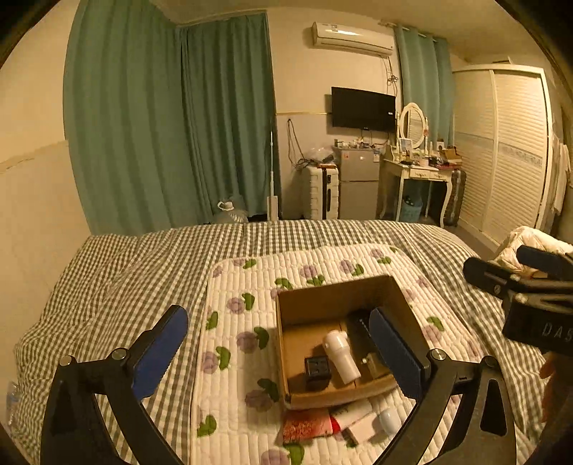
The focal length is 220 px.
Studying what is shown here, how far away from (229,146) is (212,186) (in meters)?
0.474

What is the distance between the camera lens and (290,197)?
7.651 feet

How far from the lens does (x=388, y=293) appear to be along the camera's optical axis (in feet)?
1.233

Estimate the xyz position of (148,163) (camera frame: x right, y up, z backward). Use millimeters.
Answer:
(-888, 564, -1253)

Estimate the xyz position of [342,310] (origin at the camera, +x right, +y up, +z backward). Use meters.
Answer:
(0.129, -0.131, -0.414)

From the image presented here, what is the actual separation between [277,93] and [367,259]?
6.654ft

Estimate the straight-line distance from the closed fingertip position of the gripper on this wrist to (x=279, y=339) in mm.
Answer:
192

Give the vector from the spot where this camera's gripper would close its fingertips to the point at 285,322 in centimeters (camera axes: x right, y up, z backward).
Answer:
(1.6, -11.5, -28.2)

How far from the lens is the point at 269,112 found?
1.962 m

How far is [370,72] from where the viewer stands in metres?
1.648

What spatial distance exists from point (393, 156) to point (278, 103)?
1.277 metres

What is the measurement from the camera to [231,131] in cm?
201.8

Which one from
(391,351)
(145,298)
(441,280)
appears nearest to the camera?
(391,351)

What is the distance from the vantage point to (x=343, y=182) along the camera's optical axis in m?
1.882

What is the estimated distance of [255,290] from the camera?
19.72 inches

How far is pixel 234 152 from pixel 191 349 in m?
2.146

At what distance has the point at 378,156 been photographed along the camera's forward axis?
1798 millimetres

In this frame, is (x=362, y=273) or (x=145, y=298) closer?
(x=145, y=298)

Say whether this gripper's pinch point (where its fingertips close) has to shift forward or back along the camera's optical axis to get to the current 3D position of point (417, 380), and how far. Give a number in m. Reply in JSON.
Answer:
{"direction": "back", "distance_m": 0.074}

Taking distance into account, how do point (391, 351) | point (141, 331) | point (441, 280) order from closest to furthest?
point (391, 351) < point (141, 331) < point (441, 280)

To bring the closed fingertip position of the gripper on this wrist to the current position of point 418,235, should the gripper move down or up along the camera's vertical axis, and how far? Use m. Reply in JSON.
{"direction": "up", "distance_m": 0.068}

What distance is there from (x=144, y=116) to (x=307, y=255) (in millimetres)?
1453

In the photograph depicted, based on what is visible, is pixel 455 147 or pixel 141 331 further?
pixel 455 147

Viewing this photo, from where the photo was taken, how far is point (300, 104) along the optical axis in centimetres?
188.2

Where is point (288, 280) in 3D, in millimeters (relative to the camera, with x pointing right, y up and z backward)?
(24, -85, -521)

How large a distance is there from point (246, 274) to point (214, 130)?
200.8cm

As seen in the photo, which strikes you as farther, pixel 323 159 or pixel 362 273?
pixel 323 159
